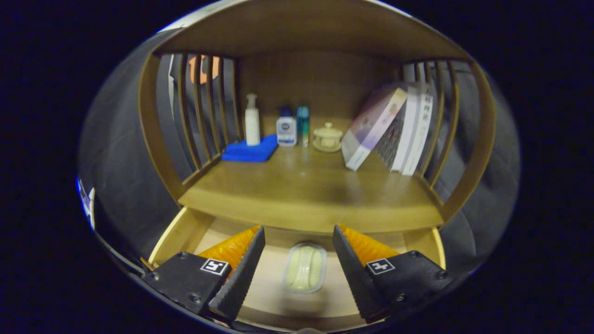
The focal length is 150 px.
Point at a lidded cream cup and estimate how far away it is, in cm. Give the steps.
Position in the image: (327, 136)
Edges: (313, 136), (341, 137)
Size in pixels = √((341 - 313)² + (137 - 136)²) = 28 px
Real size ≈ 7.8 cm
Depth = focal length × real size / size in pixels = 150 × 7.8 / 28 = 41.8 cm
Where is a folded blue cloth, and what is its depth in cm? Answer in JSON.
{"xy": [251, 151], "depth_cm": 37.6}
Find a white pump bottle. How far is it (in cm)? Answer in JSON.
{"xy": [252, 120], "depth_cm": 41.6}
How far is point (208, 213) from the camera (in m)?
0.215
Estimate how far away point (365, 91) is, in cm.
36.0
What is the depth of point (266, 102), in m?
0.423
